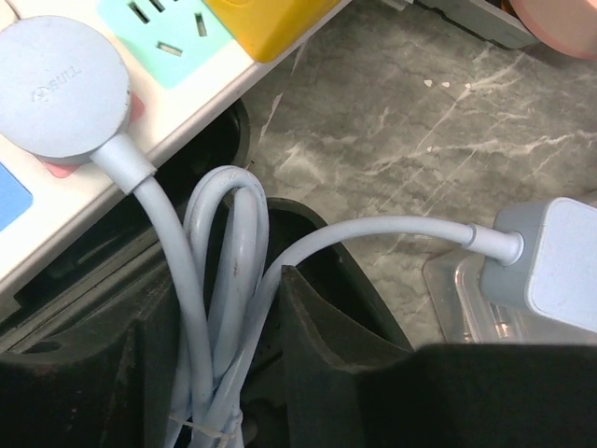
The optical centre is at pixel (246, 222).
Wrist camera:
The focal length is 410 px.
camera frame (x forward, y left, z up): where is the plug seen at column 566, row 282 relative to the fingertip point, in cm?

(-0.7, -12.0, -0.3)

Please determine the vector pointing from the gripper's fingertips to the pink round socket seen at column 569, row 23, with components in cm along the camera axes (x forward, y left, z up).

(3.4, -15.4, 11.0)

